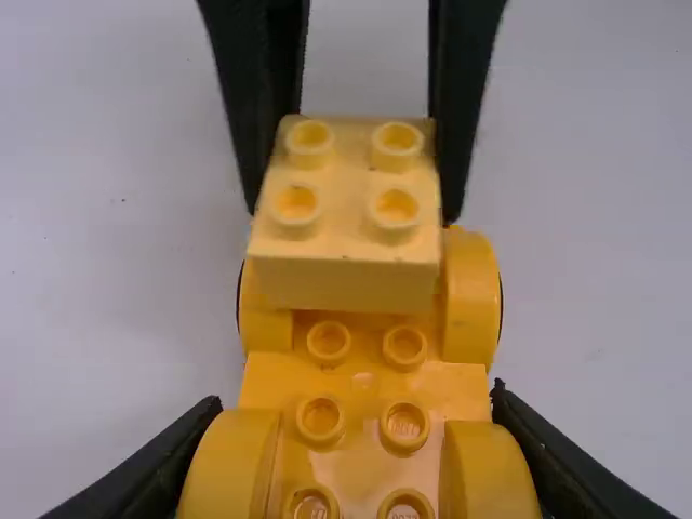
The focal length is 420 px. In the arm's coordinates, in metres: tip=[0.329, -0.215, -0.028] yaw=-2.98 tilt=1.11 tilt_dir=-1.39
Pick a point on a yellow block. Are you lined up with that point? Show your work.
Yellow block: at (344, 238)
Going straight down, the gripper lands at: (357, 416)
Error right in the image ≈ 0.000 m
Error up in the image ≈ 0.018 m
Image right, in the arm's axes = (cos(yaw), sin(yaw)) = (cos(-2.98), sin(-2.98)) = (-0.987, -0.161)
Image up, in the arm's axes = (-sin(yaw), cos(yaw)) = (0.161, -0.987)
Move = error right × image right + error up × image up = 0.000 × (-0.987, -0.161) + 0.018 × (0.161, -0.987) = (0.003, -0.018) m
Target = tip + move = (0.329, -0.215) + (0.003, -0.018) = (0.332, -0.233) m
Length of the move = √(0.003² + (-0.018)²) = 0.018 m
Lined up (within 0.02 m)? 0.018 < 0.02, so yes
